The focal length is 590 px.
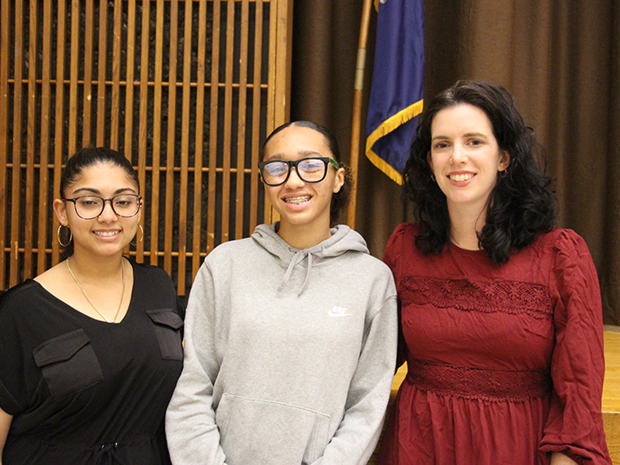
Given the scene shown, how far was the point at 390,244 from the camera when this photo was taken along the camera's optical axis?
5.96 ft

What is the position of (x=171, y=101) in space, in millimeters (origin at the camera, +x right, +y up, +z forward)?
(-727, 686, 3080)

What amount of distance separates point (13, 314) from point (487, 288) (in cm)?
122

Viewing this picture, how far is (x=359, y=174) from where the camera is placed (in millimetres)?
3721

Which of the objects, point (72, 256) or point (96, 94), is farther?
point (96, 94)

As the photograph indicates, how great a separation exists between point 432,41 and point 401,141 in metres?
0.78

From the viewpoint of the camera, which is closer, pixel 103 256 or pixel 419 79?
pixel 103 256

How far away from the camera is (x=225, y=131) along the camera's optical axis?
3.09 metres

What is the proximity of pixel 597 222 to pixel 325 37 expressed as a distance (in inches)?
80.1

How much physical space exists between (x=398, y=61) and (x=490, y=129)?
1966 mm

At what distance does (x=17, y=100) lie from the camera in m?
3.09

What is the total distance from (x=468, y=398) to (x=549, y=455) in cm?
23

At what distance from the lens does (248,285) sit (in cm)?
158

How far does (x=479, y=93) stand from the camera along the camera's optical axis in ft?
5.09

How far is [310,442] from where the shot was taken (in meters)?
1.46

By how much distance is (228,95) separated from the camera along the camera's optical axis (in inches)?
121

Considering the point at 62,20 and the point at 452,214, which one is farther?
the point at 62,20

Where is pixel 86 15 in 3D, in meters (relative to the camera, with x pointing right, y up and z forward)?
(-1.17, 1.13, 3.06)

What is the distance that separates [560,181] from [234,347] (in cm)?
286

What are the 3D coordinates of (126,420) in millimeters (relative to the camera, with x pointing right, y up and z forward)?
(-490, -499, 1561)

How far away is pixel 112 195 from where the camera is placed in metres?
1.63
